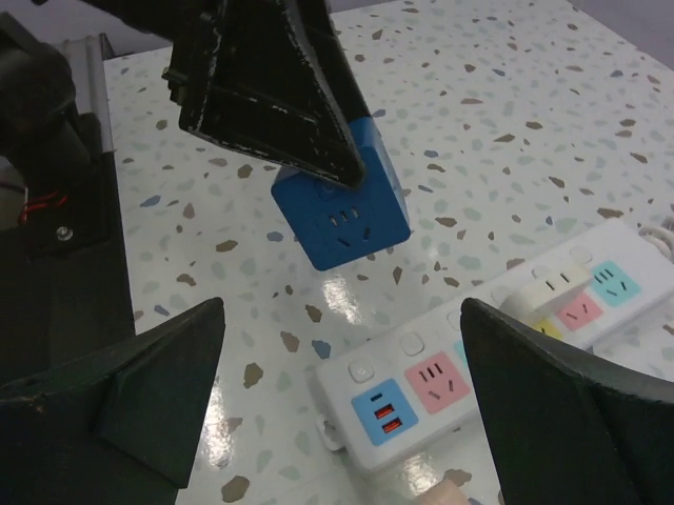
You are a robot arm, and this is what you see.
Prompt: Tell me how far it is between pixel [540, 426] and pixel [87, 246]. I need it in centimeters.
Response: Around 41 cm.

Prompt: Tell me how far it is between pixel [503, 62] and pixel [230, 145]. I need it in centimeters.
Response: Around 50 cm.

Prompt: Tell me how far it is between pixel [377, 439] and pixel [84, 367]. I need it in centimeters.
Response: Around 21 cm.

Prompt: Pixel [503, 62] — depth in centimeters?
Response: Around 55 cm.

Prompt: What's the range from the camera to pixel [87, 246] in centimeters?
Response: Around 38 cm.

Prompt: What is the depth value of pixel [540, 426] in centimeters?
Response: Around 9 cm.

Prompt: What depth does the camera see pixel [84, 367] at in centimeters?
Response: Around 9 cm.

